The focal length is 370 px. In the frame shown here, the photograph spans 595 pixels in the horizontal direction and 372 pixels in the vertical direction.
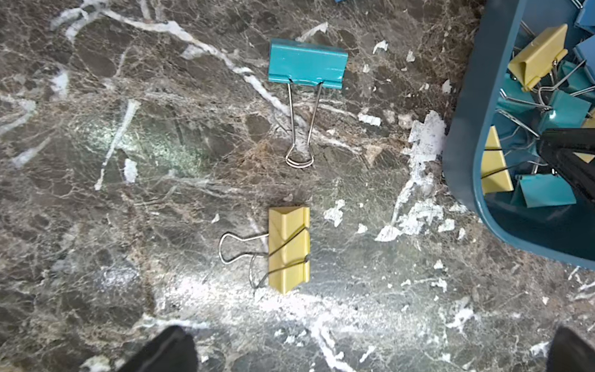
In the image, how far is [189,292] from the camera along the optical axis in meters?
0.271

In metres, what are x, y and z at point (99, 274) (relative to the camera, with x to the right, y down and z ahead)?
(-0.118, 0.049, 0.263)

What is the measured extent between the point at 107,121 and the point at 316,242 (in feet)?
0.494

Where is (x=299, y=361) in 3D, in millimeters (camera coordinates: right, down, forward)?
(5, 118, 289)

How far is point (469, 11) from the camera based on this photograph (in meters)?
0.256

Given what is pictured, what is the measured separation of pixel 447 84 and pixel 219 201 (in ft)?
0.607

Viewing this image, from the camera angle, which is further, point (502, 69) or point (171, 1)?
point (171, 1)

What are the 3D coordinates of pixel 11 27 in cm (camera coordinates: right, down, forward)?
(-15.8, -8.6, 23.2)

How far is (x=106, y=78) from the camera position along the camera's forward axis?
24.2 centimetres

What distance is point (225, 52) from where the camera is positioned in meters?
0.245

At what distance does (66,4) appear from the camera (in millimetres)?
232

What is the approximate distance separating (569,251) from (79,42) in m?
0.340

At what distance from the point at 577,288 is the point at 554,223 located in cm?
7.9

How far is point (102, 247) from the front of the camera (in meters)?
0.260

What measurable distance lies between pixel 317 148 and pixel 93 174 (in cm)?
13.7

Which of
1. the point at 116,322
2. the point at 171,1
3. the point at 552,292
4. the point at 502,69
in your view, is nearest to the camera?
the point at 502,69

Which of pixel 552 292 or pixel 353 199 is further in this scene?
pixel 552 292

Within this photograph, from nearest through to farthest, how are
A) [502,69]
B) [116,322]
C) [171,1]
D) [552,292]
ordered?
[502,69] < [171,1] < [116,322] < [552,292]

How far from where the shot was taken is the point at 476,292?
0.980ft

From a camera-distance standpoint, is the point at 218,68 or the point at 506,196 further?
the point at 506,196

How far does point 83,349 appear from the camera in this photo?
10.62 inches

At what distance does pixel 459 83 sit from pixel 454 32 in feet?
0.122

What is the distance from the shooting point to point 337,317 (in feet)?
0.942
